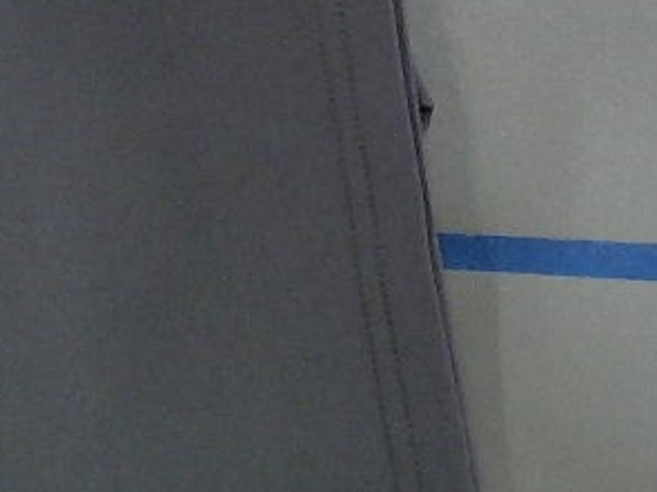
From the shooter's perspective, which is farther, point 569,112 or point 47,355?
point 47,355

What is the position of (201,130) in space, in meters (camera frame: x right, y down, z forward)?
(-0.034, -0.031, 0.278)

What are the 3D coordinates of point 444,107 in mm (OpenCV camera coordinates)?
(30, -36, 268)

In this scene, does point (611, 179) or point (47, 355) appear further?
point (47, 355)

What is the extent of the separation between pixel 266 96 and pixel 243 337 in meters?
0.065

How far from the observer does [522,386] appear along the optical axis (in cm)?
27.5

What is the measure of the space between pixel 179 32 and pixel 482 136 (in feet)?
0.281

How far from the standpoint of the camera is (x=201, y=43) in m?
0.274

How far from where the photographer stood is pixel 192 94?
0.277 m

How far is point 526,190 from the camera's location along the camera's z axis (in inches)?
10.52

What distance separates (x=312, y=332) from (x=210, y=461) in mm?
46

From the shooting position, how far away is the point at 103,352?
11.50 inches

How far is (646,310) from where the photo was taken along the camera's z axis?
266 millimetres

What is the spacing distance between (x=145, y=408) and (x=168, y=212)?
2.16 inches

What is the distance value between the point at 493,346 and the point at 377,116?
6.8 cm

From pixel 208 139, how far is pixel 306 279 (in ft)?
0.151

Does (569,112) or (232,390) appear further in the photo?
(232,390)

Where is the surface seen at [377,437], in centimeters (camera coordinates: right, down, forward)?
(1.3, 5.1, 28.3)

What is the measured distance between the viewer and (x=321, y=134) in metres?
0.273

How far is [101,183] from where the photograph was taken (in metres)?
0.286

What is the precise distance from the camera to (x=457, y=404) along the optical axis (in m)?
0.277
